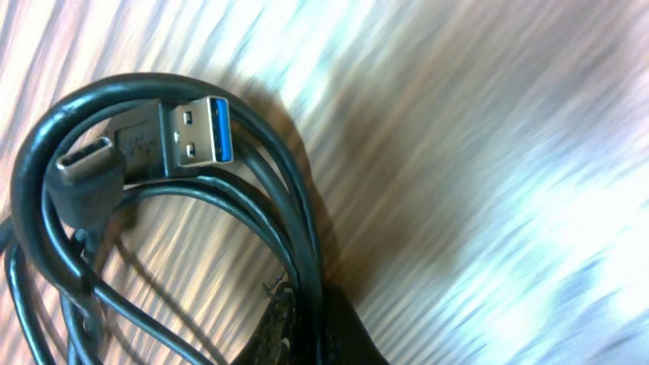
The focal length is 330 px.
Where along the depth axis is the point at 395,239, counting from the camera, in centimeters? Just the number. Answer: 8.9
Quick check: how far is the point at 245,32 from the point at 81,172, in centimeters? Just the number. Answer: 4.8
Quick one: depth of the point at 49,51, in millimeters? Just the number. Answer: 90
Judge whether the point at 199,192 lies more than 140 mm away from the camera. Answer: no
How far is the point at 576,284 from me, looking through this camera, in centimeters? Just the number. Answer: 8.4
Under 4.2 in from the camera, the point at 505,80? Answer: yes
